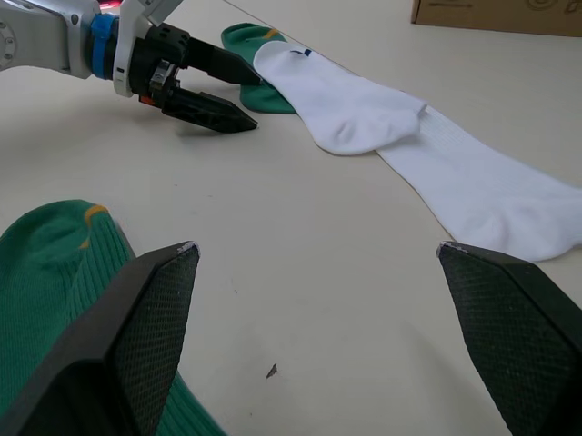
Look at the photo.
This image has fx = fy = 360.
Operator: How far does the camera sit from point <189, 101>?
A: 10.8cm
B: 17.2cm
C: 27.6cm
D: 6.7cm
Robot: C: 27.6cm
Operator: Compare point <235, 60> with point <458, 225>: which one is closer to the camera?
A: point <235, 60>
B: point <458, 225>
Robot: B: point <458, 225>
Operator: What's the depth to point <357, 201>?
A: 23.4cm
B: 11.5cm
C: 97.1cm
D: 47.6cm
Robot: A: 23.4cm
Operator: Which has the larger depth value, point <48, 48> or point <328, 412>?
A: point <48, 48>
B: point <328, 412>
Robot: A: point <48, 48>
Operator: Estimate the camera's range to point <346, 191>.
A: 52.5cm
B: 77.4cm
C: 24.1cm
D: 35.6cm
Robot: C: 24.1cm
